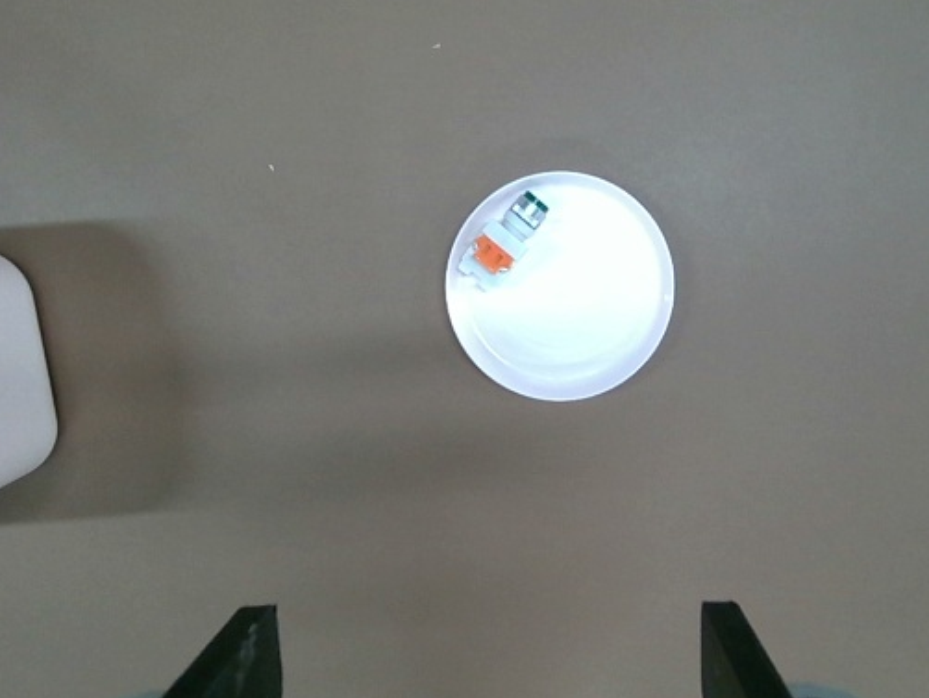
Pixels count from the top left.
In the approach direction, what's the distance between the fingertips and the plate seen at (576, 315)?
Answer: 0.440 meters
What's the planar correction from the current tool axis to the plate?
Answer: Right by 0.047 meters / up by 0.043 meters
